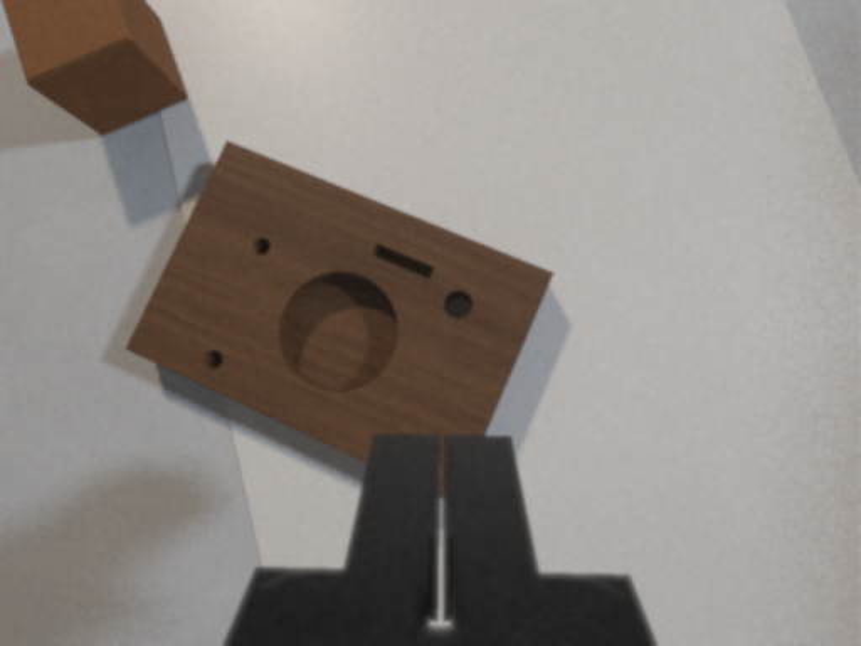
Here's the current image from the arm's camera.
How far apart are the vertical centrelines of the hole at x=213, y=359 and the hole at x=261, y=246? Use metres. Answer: about 0.046 m
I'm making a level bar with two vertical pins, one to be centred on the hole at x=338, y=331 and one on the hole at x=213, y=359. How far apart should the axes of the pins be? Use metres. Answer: about 0.048 m
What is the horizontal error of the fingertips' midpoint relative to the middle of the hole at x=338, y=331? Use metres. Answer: about 0.057 m
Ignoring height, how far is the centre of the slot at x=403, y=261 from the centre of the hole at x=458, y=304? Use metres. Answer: about 0.026 m
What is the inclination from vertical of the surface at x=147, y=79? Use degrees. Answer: about 0 deg
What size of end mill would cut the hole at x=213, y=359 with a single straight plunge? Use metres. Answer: about 0.007 m
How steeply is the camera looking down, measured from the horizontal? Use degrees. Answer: about 82 deg
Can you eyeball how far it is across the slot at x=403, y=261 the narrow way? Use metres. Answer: about 0.005 m
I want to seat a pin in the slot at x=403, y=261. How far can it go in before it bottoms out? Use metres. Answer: about 0.007 m
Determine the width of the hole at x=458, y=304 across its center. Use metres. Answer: about 0.010 m
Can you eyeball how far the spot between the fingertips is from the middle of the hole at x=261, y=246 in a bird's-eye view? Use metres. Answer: about 0.101 m
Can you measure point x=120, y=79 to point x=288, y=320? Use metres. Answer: about 0.113 m
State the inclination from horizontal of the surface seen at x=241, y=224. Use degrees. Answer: about 0 deg
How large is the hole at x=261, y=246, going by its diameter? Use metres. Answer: about 0.007 m
